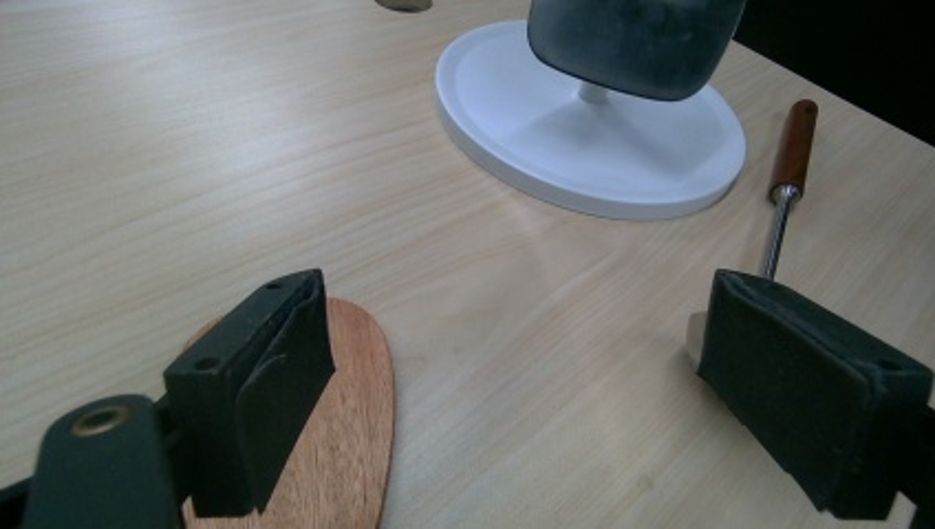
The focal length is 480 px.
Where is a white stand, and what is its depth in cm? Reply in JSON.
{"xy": [614, 155], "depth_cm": 28.1}
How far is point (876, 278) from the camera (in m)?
0.263
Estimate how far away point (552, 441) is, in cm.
17.9
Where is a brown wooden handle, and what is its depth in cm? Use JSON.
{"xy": [790, 170], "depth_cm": 28.9}
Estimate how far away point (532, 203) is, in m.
0.259
